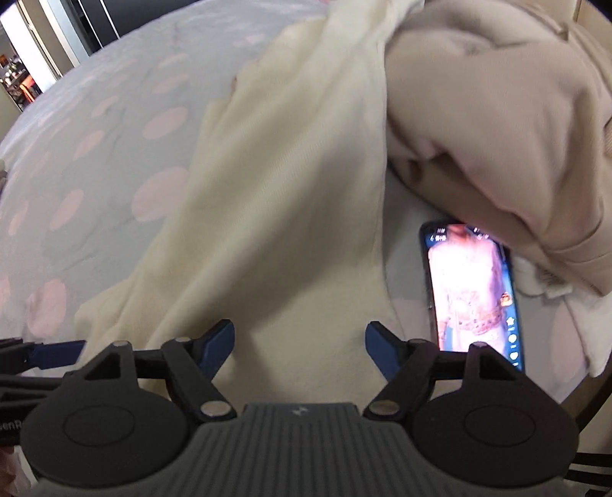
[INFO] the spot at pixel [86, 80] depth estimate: 59.5cm.
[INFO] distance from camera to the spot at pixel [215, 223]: 14.8cm.
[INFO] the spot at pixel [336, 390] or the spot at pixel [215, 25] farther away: The spot at pixel [215, 25].
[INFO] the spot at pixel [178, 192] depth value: 26.7cm.
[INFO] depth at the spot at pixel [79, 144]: 36.9cm.
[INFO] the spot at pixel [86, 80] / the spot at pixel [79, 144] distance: 53.2cm.
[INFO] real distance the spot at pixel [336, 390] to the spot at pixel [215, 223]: 11.6cm.
